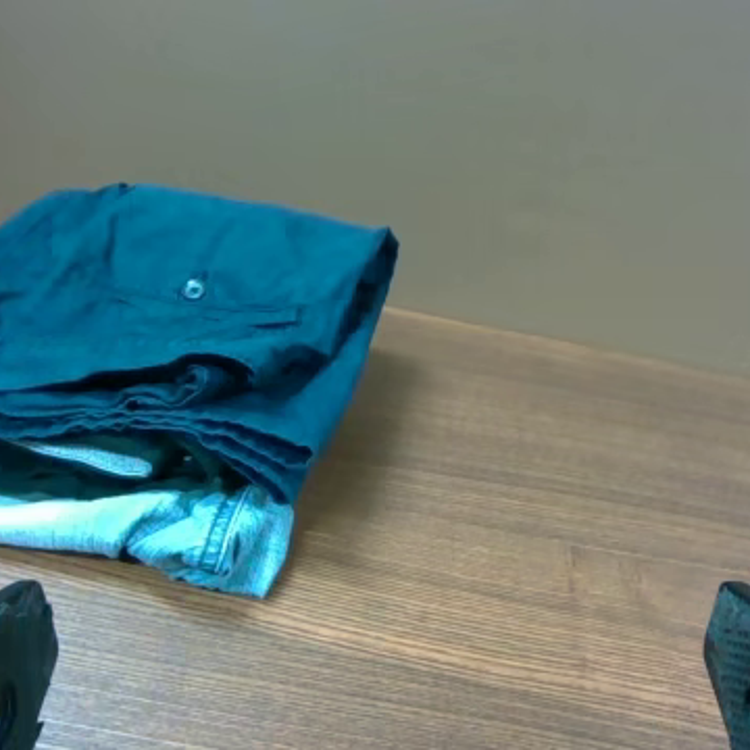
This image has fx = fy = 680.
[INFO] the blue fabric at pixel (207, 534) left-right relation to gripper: Left
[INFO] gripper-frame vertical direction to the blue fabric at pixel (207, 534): Down
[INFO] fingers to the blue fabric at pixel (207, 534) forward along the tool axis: 163 mm
